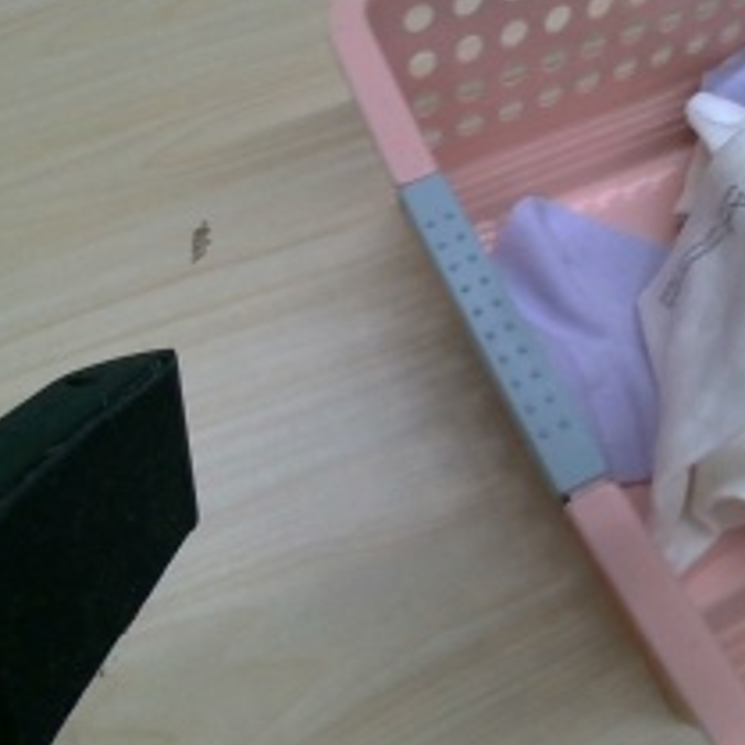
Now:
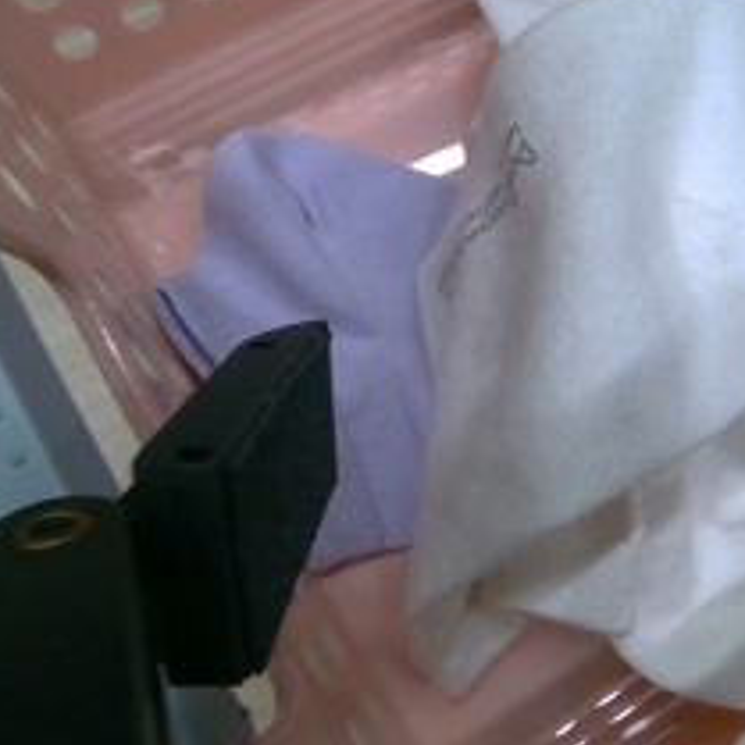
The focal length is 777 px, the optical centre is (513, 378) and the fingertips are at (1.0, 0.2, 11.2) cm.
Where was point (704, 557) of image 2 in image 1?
out of view
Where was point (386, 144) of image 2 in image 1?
[613, 219]
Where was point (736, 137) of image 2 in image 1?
out of view
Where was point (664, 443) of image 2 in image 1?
out of view
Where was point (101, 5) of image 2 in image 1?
[495, 101]
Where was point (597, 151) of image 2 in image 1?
out of view
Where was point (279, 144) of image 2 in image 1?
[549, 209]
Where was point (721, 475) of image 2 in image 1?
out of view
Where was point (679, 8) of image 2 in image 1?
out of view
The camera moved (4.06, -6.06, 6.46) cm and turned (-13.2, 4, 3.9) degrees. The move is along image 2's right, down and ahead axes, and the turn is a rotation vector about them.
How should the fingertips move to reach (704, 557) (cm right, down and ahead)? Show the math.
In image 1: out of view, so can't triangulate
Estimated depth ≈ 16.2 cm
Right of the camera = (x - centre x) × depth / focal length = (704 - 513) × 16.2 / 777 = 4.0 cm
Down from the camera = (y - centre y) × depth / focal length = (557 - 378) × 16.2 / 777 = 3.7 cm
From the fingertips = (right, down, depth) - fingertips = (4.0, 3.7, 16.2) - (1.0, 0.2, 11.2) = (3.0, 3.5, 5.0) cm
Would closing now pinch that exact spot? no
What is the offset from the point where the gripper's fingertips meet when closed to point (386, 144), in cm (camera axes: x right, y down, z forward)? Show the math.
In image 1: (613, 219)
Lens distortion: small
Without the rotation = (613, 219) rotated by (13.2, -4, -3.9) degrees = (546, 16)
Shift in x = 546 - 386 = 160 px
Pixels from centre = 546 - 513 = 33 px
Depth = (focal length × move right - pixels from centre × move ahead) / shift = (777 × 4.06 - 33 × 6.46) / 160 = (3154.62 - 213.18) / 160 = 2941.44 / 160 = 18.4 cm
Right of the camera = (x - centre x) × depth / focal length = (386 - 513) × 18.4 / 777 = -3.0 cm
Down from the camera = (y - centre y) × depth / focal length = (144 - 378) × 18.4 / 777 = -5.5 cm
From the fingertips = (right, down, depth) - fingertips = (-3.0, -5.5, 18.4) - (1.0, 0.2, 11.2) = (-4.0, -5.7, 7.2) cm
Would closing now pinch that exact spot? no
